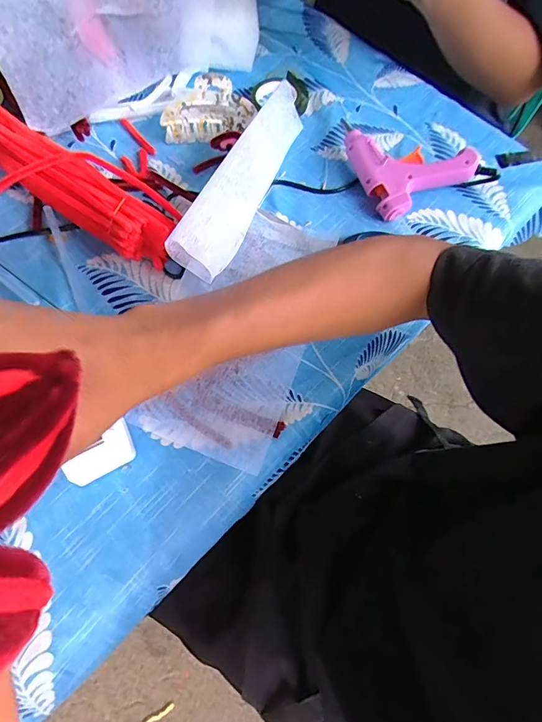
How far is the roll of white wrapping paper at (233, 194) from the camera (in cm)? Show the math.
Opposite edges: (296, 94), (176, 263)
Actual size ≈ 19.7 cm
Apparent size = √((296 − 176)² + (263 − 94)²) = 207 px
Focal length ≈ 420 px
Depth = focal length × actual size ÷ apparent size = 420 × 19.7 ÷ 207 = 40.0 cm
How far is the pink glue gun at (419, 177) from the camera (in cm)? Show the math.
Opposite edges: (344, 144), (480, 166)
Actual size ≈ 14.6 cm
Apparent size = √((480 − 344)² + (166 − 144)²) = 138 px
Depth = focal length × actual size ÷ apparent size = 420 × 14.6 ÷ 138 = 44.4 cm
